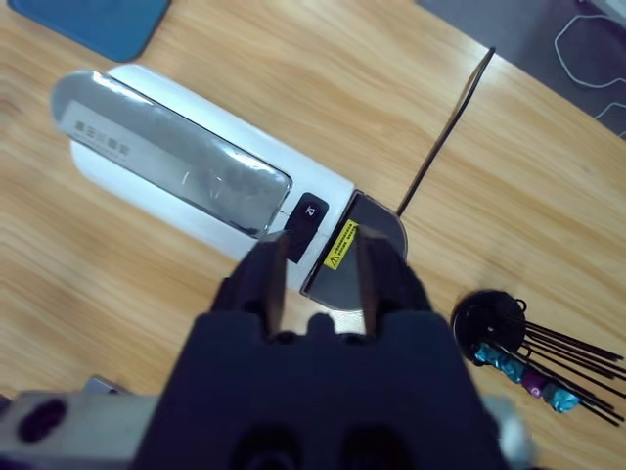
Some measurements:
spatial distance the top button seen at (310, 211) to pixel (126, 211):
0.34m
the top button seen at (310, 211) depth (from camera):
0.20m
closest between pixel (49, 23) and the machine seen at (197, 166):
the machine seen at (197, 166)
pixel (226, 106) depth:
0.41m
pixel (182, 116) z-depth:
0.20m
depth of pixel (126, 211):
0.41m
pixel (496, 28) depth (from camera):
1.17m
